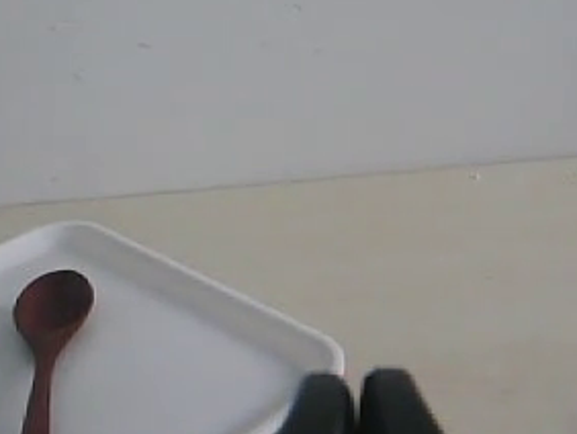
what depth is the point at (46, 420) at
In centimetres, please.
It's about 46.9 cm away.

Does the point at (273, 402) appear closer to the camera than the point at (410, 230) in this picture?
yep

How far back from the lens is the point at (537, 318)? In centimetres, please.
Depth: 52.1 cm.

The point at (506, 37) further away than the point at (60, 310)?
yep

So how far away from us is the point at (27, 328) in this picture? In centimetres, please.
It's 53.2 cm away.

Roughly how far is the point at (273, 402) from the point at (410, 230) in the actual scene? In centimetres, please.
approx 18.0 cm

